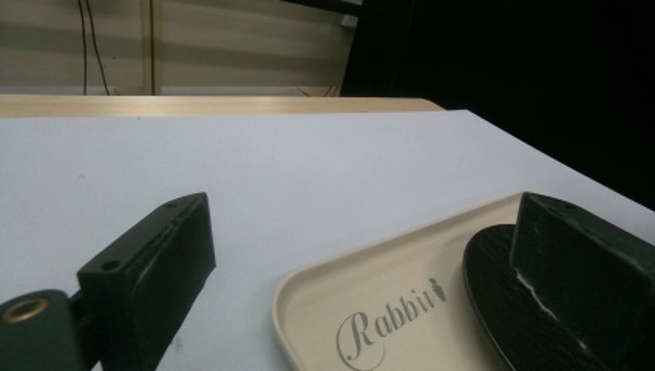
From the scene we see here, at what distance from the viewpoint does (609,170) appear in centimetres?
107.8

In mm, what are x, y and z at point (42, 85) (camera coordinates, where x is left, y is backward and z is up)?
(981, -1144, 344)

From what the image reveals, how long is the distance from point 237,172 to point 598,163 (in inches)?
49.57

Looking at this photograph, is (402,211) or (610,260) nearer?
(610,260)

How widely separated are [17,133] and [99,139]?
2.16 inches

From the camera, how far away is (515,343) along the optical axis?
19.6cm

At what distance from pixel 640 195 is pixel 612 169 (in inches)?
4.14

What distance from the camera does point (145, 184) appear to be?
0.258 m

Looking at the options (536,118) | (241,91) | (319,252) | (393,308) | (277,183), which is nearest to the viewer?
(393,308)

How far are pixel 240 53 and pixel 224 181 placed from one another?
1399mm

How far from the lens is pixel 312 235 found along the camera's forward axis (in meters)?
0.263

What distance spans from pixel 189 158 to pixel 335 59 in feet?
5.641

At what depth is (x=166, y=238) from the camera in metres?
0.064

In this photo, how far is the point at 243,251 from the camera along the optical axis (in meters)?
0.232

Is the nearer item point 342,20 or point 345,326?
point 345,326

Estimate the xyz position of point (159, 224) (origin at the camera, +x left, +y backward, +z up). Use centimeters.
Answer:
(3.4, -6.7, -0.8)

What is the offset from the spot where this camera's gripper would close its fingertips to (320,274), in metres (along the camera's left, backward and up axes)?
(0.014, -0.104, -0.050)

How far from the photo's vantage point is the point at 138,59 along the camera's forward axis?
50.34 inches

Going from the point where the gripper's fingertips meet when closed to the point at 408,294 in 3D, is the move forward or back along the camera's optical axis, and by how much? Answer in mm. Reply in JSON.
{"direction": "forward", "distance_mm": 119}

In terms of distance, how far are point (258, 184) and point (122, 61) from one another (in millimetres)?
1280

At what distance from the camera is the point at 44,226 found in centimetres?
20.5

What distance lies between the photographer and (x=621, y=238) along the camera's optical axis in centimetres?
6.8

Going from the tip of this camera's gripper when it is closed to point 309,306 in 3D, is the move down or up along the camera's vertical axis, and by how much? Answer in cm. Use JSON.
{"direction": "down", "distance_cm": 6.5}

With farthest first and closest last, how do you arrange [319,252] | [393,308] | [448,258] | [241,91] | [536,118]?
[241,91]
[536,118]
[448,258]
[319,252]
[393,308]

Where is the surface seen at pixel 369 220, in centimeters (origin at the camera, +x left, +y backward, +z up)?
(-3.7, -29.8, -3.1)

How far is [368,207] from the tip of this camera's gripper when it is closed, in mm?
202
